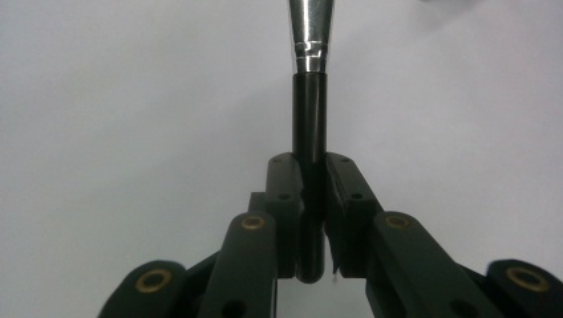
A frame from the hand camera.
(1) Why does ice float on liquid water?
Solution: Ice floats because it is less dense than liquid water.
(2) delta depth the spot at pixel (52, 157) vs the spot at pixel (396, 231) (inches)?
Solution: 3.2
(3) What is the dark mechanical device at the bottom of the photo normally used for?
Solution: Grasping and holding objects
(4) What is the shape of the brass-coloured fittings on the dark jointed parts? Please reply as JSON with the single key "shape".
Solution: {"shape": "ring"}
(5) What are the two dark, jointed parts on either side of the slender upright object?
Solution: Gripper fingers
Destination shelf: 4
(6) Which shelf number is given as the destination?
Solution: Shelf 4
